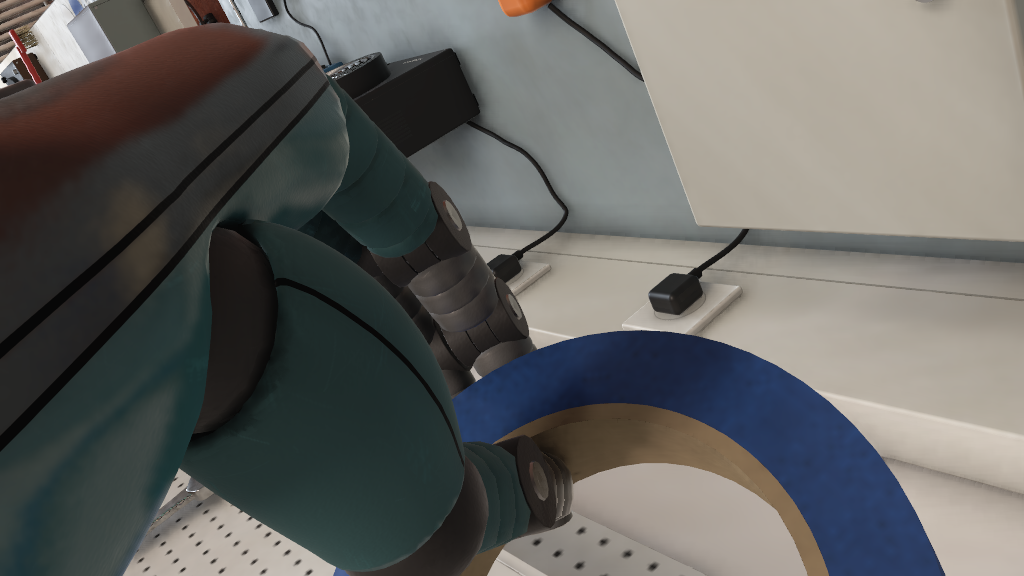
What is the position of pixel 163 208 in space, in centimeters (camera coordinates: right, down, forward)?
(-3.1, -0.7, 7.9)

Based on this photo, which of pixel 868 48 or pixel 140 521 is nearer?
pixel 140 521

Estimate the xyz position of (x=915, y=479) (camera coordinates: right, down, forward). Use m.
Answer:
(0.274, 0.130, 0.600)

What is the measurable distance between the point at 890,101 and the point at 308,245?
19.46 inches

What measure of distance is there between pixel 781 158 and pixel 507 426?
0.478m

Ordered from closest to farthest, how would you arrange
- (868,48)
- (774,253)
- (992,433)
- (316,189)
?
(316,189) → (868,48) → (992,433) → (774,253)

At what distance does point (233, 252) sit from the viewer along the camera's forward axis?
0.089 metres

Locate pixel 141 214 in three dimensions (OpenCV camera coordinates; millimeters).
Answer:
(-32, -6, 76)

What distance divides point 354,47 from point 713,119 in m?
0.797

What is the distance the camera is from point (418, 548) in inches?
4.43

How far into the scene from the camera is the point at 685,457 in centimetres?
17.2

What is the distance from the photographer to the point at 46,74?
3.048 metres

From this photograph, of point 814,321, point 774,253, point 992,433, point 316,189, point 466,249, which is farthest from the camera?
point 774,253

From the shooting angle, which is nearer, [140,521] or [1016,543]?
[140,521]

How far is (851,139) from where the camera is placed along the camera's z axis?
54.8cm

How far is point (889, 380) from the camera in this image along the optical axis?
621mm

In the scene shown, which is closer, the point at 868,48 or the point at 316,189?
the point at 316,189

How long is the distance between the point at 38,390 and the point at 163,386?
1.2cm

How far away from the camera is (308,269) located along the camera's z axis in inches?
3.63

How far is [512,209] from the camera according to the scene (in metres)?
1.211

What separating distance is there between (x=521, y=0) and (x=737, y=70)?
0.350 meters

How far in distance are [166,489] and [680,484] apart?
65.2 centimetres

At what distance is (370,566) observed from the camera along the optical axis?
0.366 ft
